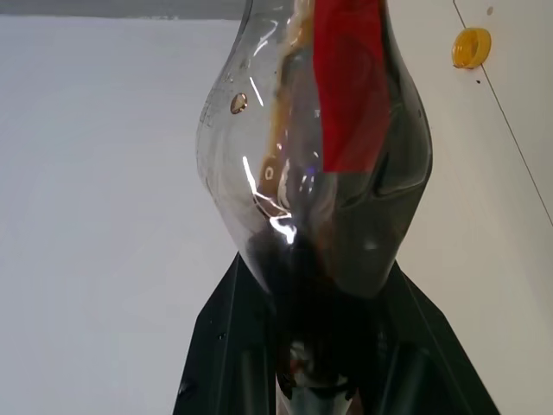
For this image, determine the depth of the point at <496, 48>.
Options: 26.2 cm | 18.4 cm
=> 26.2 cm
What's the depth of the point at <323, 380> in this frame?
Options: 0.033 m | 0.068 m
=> 0.068 m
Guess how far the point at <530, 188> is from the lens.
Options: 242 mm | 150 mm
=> 242 mm
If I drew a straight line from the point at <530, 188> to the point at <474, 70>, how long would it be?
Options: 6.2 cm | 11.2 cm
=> 11.2 cm
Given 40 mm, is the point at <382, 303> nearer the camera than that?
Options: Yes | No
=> No
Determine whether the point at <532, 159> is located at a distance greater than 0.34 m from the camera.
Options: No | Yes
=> No
